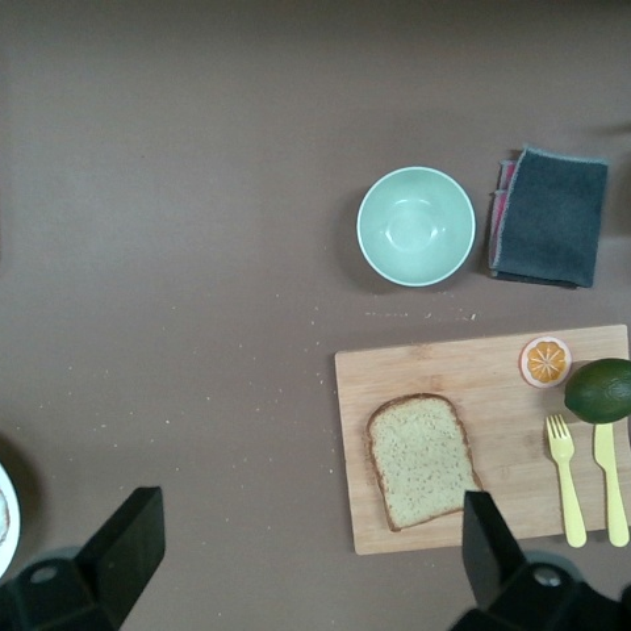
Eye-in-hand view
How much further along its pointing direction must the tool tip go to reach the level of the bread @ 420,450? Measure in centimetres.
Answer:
38.1 cm.
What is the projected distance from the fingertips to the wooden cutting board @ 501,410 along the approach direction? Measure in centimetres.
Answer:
39.9 cm.
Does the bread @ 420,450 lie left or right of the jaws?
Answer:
Right.
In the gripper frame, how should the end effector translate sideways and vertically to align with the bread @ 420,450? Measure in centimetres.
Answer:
8.9 cm to the right, 13.1 cm down.
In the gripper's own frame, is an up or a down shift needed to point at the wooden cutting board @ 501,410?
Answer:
Down.
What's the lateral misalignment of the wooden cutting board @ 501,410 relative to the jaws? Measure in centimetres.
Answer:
18.3 cm to the right.
